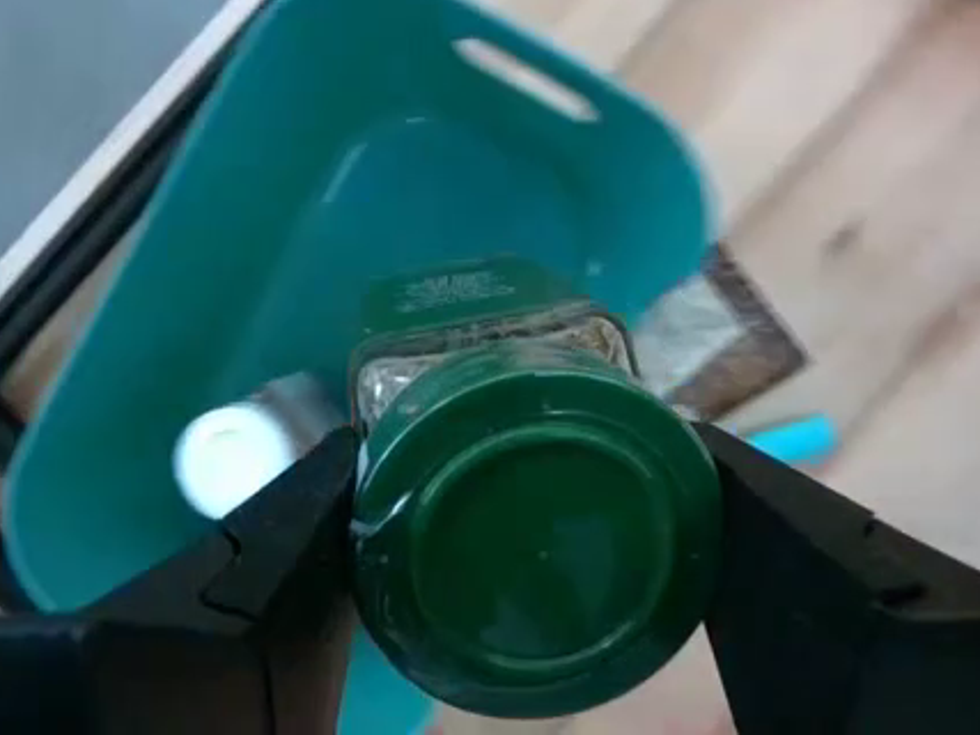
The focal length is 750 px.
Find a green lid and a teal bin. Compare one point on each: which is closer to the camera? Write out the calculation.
Green lid: at (538, 524), depth ≈ 8.6 cm
Teal bin: at (409, 141), depth ≈ 38.2 cm
Compare the depths: 8.6 < 38.2
Closer: green lid
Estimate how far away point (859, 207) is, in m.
0.376
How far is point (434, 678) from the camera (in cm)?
8.8
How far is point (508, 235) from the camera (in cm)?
38.1
